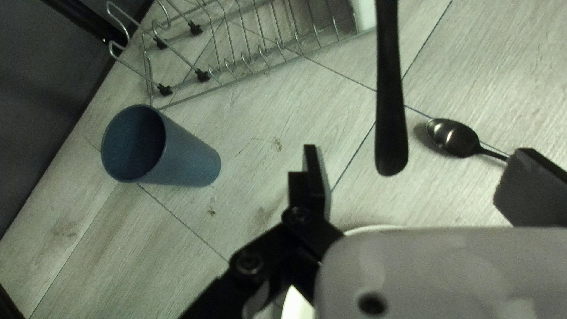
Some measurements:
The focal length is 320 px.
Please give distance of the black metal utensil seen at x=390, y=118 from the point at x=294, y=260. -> About 10.2 cm apart.
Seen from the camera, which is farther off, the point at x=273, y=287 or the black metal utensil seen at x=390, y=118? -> Looks like the black metal utensil seen at x=390, y=118.
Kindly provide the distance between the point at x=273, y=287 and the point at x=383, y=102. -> It's about 10.9 cm.
